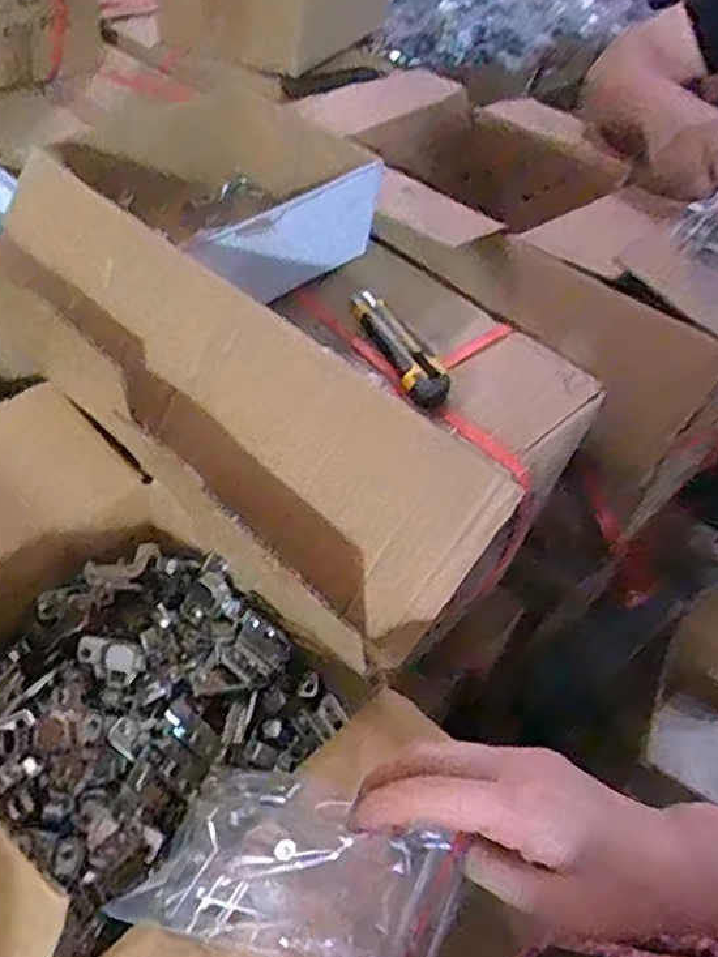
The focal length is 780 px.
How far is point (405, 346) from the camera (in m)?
0.690
